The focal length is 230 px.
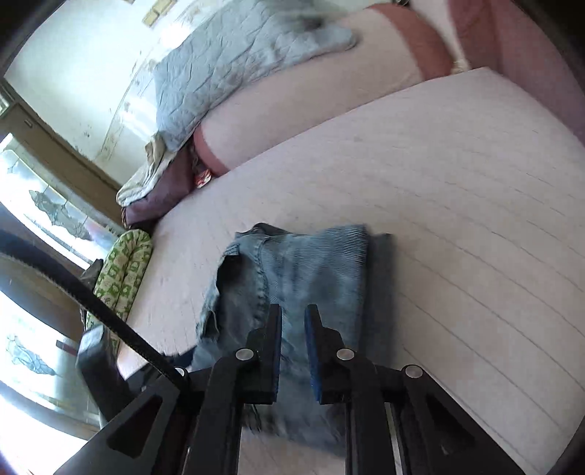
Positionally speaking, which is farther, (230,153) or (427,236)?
(230,153)

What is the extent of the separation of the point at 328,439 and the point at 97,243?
1480 millimetres

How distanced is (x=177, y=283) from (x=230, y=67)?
53.2cm

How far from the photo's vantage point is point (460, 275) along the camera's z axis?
15.0 cm

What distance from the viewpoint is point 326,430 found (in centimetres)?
11.8

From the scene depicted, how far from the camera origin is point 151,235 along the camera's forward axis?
2.657 ft

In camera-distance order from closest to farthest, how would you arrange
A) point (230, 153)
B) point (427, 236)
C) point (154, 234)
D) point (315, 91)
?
point (427, 236) < point (315, 91) < point (230, 153) < point (154, 234)

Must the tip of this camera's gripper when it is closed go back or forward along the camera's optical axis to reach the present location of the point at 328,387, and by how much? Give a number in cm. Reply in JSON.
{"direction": "back", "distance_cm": 6.7}

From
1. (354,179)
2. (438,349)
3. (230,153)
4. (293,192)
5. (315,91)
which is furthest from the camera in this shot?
(230,153)

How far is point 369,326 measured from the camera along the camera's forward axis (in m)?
0.159

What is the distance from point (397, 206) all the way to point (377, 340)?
0.147 metres

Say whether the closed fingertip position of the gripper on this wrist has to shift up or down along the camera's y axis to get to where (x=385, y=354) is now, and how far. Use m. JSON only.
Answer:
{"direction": "down", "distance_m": 0.044}

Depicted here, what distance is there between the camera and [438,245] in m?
0.177

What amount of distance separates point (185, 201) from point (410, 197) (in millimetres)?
709

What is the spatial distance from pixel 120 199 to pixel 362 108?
952mm

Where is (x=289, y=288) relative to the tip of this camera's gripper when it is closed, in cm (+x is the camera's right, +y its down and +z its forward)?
(-0.1, -0.8, 4.8)

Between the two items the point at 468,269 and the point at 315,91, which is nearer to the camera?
the point at 468,269

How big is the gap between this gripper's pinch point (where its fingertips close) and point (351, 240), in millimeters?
69

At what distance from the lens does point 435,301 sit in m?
0.156

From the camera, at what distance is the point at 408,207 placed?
21.7 centimetres

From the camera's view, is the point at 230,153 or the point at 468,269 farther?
the point at 230,153

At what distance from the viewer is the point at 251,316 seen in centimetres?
19.3

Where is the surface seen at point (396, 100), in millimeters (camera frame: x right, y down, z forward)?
(212, -302, 339)

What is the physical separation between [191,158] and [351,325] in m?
0.759

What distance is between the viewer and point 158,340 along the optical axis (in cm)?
38.4

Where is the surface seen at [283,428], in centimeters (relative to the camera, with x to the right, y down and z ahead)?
(-0.5, 13.5, 13.5)

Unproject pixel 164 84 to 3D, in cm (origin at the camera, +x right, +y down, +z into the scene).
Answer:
(-41.8, -56.0, 51.2)
